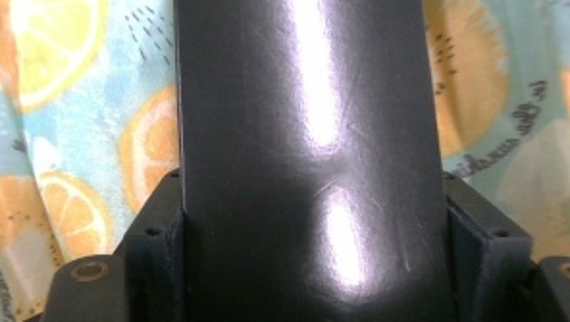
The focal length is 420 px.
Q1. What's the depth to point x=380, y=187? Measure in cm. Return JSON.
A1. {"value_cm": 8.4}

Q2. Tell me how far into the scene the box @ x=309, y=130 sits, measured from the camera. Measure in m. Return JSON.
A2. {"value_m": 0.086}

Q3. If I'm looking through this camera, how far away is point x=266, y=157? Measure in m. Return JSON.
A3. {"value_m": 0.084}

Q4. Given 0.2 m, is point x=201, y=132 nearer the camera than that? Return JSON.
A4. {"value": true}

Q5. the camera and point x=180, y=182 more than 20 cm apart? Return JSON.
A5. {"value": false}

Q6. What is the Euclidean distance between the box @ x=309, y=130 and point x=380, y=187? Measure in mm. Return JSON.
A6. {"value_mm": 18}

